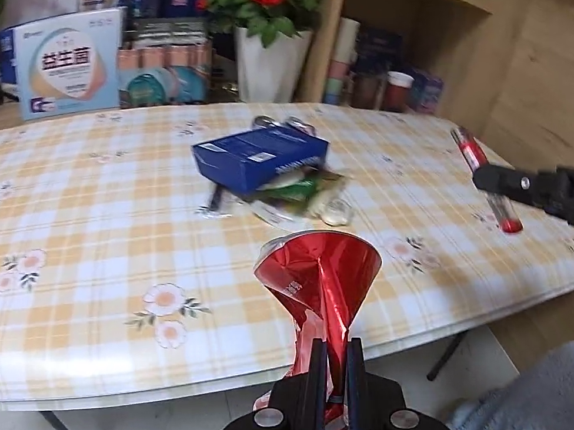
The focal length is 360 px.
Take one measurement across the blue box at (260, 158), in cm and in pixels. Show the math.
Physical span: about 17.2 cm
Endpoints: (202, 174), (325, 141)
Span in the image = sqrt((325 - 202)^2 + (174 - 141)^2) = 127 px
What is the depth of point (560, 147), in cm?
75.2
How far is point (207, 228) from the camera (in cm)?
38.5
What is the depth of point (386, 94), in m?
0.88
